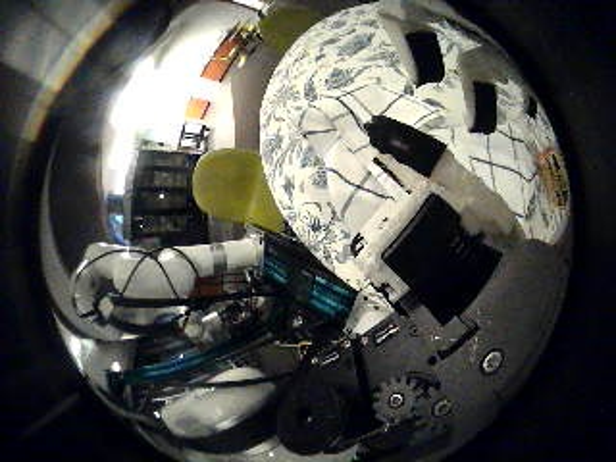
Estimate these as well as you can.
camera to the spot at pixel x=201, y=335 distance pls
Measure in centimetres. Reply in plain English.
Relative to the camera, the spot at pixel x=201, y=335 sits at a depth of 33.0cm.
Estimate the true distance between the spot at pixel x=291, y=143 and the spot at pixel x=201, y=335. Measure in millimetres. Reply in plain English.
The real-world distance between the spot at pixel x=291, y=143 and the spot at pixel x=201, y=335 is approximately 618mm.
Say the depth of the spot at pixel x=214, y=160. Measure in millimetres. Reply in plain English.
The spot at pixel x=214, y=160 is at a depth of 697mm.
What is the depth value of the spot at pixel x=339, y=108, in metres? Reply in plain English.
From the viewpoint of this photo, the spot at pixel x=339, y=108 is 0.158m away.
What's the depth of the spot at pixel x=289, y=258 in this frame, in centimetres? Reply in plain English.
In this image, the depth of the spot at pixel x=289, y=258 is roughly 41.4cm.
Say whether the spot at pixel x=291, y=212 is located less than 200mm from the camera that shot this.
no
